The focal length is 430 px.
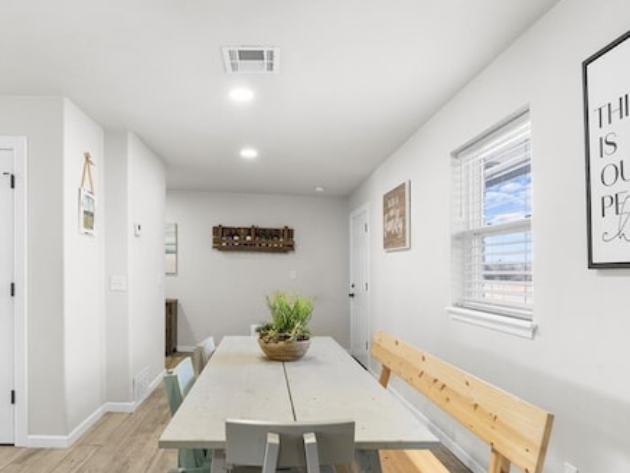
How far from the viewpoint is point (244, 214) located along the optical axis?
21.3 ft

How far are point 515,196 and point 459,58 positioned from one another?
796mm

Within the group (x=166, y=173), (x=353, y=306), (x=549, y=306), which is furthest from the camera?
(x=353, y=306)

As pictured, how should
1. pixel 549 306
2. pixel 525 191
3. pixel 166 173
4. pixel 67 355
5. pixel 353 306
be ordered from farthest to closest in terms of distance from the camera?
pixel 353 306 → pixel 166 173 → pixel 67 355 → pixel 525 191 → pixel 549 306

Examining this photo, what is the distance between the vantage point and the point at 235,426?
116 cm

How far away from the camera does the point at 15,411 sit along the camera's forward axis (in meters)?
2.73

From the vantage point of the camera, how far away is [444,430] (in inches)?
119

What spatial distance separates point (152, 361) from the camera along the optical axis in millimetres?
4101

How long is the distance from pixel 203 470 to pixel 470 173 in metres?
2.36

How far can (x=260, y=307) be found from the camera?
638 centimetres

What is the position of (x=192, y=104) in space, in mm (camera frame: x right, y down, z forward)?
(-852, -902, 2952)

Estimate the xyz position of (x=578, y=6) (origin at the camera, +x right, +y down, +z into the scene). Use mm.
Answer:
(1034, -905, 1849)

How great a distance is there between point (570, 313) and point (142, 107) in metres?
2.84

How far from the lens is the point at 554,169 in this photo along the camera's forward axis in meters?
1.99

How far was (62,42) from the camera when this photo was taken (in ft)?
6.98

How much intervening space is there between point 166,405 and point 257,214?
3434 mm

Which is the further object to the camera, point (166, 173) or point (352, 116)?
point (166, 173)

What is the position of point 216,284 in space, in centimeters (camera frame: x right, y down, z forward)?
(-148, 73, 632)

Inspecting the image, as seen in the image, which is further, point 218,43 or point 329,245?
point 329,245

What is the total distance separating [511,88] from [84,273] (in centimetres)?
302

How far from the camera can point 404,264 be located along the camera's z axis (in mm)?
3954

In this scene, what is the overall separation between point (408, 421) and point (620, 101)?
1326mm
